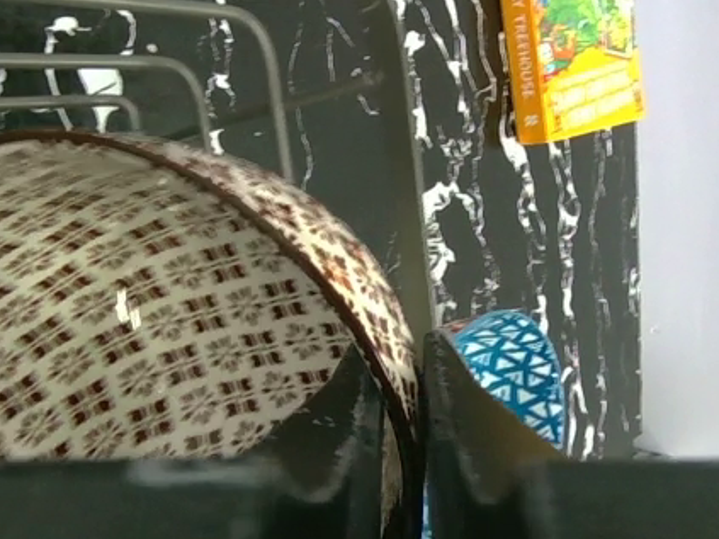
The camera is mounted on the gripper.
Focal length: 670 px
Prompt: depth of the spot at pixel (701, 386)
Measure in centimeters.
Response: 55.7 centimeters

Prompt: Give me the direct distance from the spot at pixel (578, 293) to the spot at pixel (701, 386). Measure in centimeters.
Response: 19.8 centimeters

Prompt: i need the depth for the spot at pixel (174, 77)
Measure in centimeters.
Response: 24.0 centimeters

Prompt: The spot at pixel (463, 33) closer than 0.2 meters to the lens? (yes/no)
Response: No

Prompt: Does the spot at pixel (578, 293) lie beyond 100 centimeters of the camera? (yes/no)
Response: No

